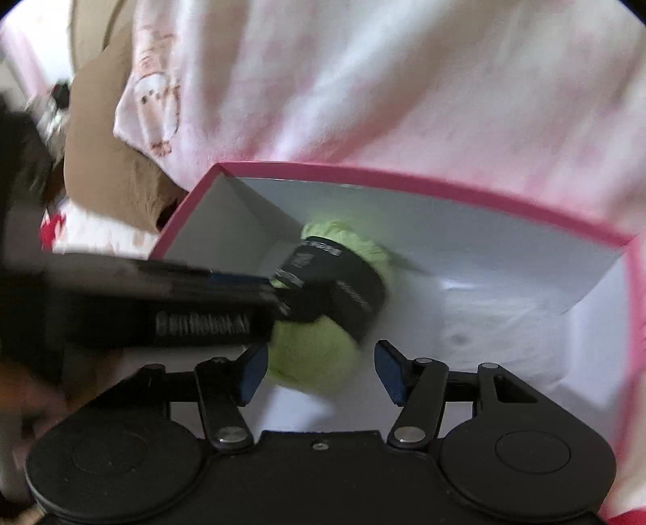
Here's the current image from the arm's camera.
Find the depth of pixel (174, 225). 0.176 m
Range to pixel (570, 324)? 0.141 m
distance from pixel (174, 225) to pixel (563, 239)? 0.231 m
